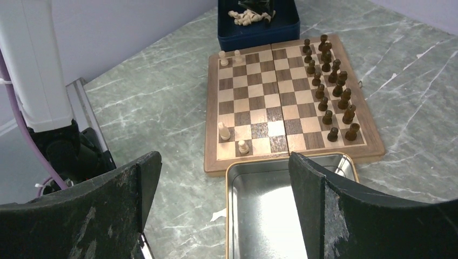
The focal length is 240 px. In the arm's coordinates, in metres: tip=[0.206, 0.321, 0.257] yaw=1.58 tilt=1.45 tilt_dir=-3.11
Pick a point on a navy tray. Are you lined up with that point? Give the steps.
Navy tray: at (239, 37)
Where the gripper would land if it went straight down: (259, 228)
Offset right in the image ~ -0.017 m
Offset up in the image ~ 0.383 m
Image right, in the arm's axes = (cos(yaw), sin(yaw)) = (cos(1.58), sin(1.58)) = (-0.009, 1.000)
Image up, in the arm's axes = (-sin(yaw), cos(yaw)) = (-1.000, -0.009)
Move = offset right * image right + offset up * image up = -0.017 * (-0.009, 1.000) + 0.383 * (-1.000, -0.009) = (-0.383, -0.020) m
Goal = tip + move = (0.206, 0.321) + (-0.383, -0.020) = (-0.177, 0.301) m
Distance to move = sqrt((-0.383)**2 + (-0.020)**2) = 0.384 m
Lined up (within 0.02 m)? 0.384 >= 0.02, so no
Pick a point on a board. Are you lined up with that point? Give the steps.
Board: at (263, 102)
Where the gripper would land if it went straight down: (259, 228)
Offset right in the image ~ 0.021 m
Offset up in the image ~ 0.220 m
Image right, in the arm's axes = (cos(yaw), sin(yaw)) = (cos(1.58), sin(1.58)) = (-0.009, 1.000)
Image up, in the arm's axes = (-sin(yaw), cos(yaw)) = (-1.000, -0.009)
Move = offset right * image right + offset up * image up = 0.021 * (-0.009, 1.000) + 0.220 * (-1.000, -0.009) = (-0.220, 0.019) m
Goal = tip + move = (0.206, 0.321) + (-0.220, 0.019) = (-0.014, 0.340) m
Distance to move = sqrt((-0.220)**2 + 0.019**2) = 0.221 m
Lined up (within 0.02 m)? 0.221 >= 0.02, so no
